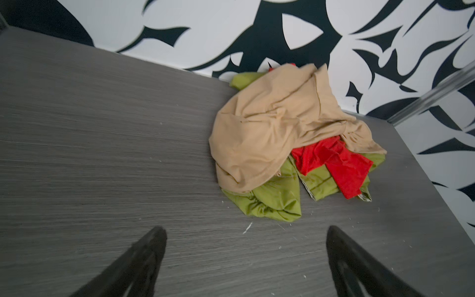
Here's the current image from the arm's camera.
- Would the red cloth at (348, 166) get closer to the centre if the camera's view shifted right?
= yes
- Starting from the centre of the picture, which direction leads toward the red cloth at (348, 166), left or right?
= right
